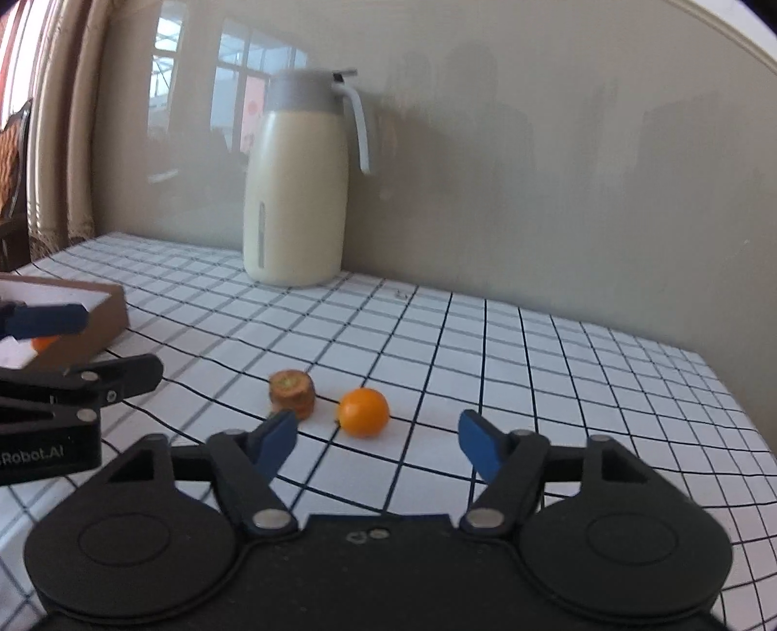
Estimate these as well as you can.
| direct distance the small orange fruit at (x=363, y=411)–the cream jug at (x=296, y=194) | 281 millimetres |
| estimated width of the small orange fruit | 36 millimetres |
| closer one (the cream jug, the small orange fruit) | The small orange fruit |
